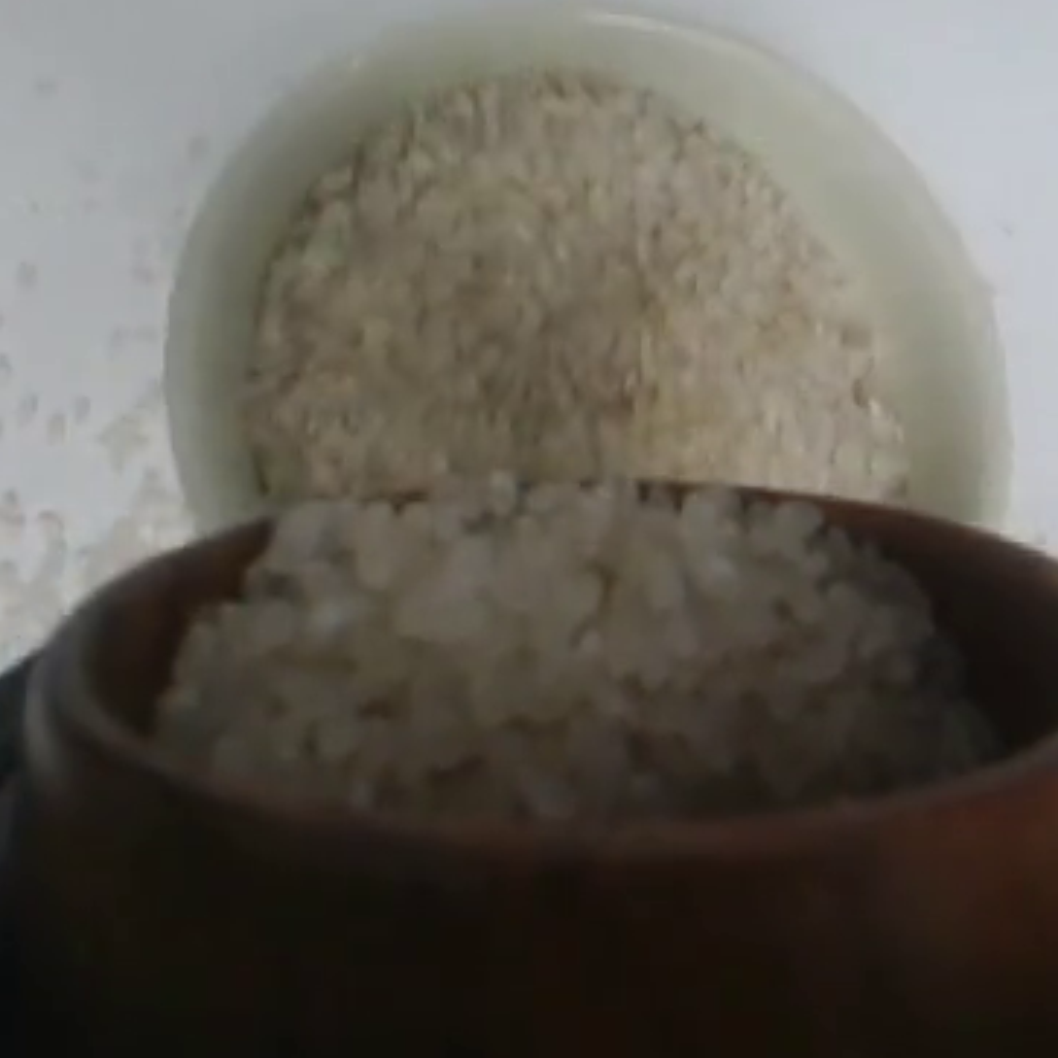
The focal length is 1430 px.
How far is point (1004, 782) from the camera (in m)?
0.075
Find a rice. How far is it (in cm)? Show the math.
Pixel: (543, 284)
Opposite edges: (266, 285), (852, 285)
Size in the image = 852 - 266 = 586 px
Physical size ~ 9.6 cm
Depth = focal length * physical size / size in the image = 1430 * 9.6 / 586 = 23.4 cm
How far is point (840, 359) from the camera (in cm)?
23.7
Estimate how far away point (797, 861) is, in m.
0.066
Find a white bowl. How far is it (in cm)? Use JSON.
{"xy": [855, 187], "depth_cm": 23.8}
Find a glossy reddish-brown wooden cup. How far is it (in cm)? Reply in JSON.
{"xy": [945, 963], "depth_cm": 6.9}
